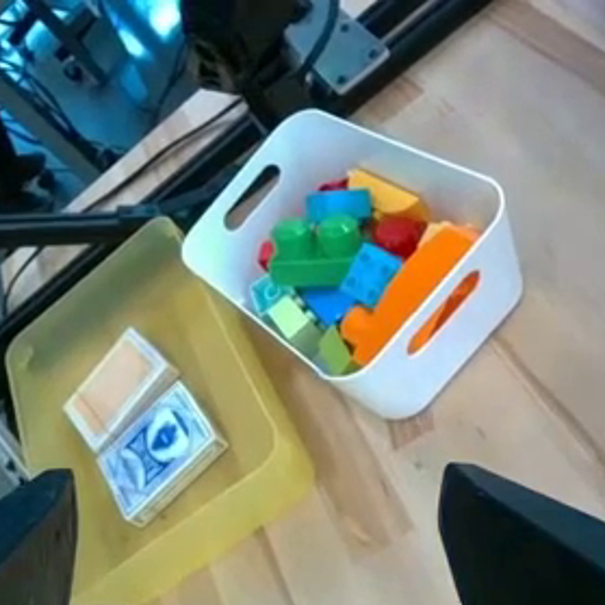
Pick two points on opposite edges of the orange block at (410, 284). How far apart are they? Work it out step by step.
Physical size ≈ 9.2 cm
Endpoints: (352, 343), (467, 228)
Apparent size = sqrt((467 - 352)^2 + (343 - 228)^2) = 163 px
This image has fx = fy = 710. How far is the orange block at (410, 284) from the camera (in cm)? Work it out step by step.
Distance from the camera = focal length * physical size / apparent size = 710 * 9.2 / 163 = 40.1 cm
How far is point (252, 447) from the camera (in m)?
0.49
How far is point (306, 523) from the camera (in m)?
0.44
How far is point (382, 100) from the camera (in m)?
0.57
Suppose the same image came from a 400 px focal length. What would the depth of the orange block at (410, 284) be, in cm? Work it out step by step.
Distance from the camera = focal length * physical size / apparent size = 400 * 9.2 / 163 = 22.6 cm
